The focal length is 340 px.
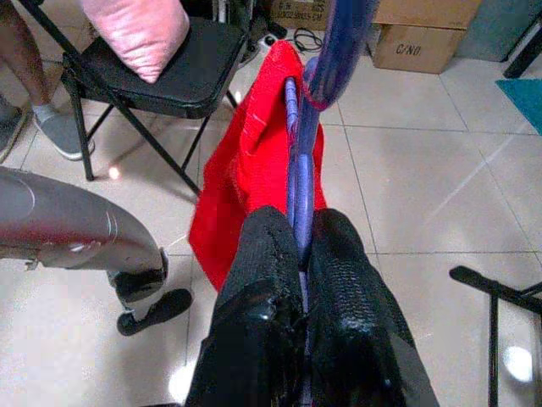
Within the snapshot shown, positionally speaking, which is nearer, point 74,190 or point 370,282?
point 370,282

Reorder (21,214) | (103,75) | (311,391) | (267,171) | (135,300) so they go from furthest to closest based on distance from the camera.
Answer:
(103,75) > (135,300) > (21,214) > (267,171) > (311,391)

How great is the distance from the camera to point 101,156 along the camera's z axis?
3.767 feet

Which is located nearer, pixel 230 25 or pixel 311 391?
pixel 311 391

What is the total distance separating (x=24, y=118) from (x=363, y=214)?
1248mm

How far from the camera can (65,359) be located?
81.1 centimetres

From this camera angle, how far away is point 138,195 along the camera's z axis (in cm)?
107.3

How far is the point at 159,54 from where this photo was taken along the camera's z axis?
80.1 centimetres

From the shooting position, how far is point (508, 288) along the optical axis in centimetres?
97.7

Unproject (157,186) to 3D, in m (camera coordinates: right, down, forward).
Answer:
(-0.351, -0.042, 1.097)

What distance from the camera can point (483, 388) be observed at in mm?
846

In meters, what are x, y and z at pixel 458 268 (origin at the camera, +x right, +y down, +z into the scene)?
(0.577, 0.205, 1.012)

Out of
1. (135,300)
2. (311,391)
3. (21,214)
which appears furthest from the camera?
(135,300)

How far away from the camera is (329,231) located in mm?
78

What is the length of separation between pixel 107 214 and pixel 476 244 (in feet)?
3.610

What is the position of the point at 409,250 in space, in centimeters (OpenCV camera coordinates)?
(44.2, 15.7, 104.6)

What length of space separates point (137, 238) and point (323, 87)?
49.6cm

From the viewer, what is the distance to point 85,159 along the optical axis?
101.2 centimetres

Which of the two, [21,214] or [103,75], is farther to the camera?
[103,75]

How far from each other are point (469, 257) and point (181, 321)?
88.5 cm

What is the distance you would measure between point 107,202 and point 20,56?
873mm

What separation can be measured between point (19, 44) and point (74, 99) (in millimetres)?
368

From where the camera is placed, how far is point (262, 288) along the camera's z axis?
2.43 inches
